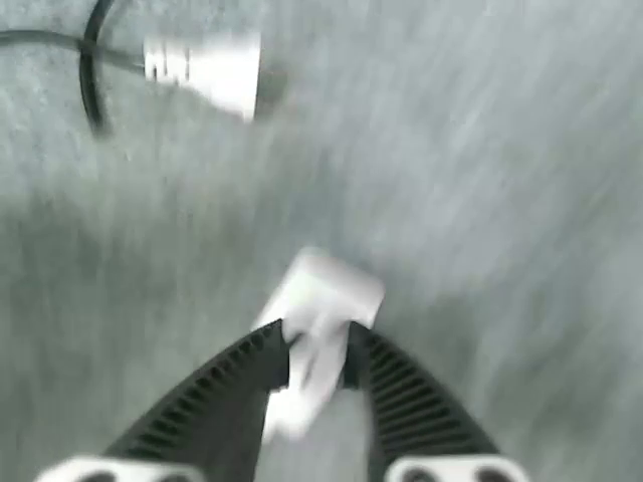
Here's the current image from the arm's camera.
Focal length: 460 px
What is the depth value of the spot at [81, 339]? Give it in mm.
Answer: roughly 159 mm
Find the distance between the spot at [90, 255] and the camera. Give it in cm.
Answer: roughly 16.0 cm
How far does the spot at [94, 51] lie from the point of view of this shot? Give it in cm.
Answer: roughly 16.2 cm
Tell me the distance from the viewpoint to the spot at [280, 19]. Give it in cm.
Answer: roughly 15.5 cm
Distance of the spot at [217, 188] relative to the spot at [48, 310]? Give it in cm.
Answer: roughly 7.2 cm
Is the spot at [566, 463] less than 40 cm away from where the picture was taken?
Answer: yes
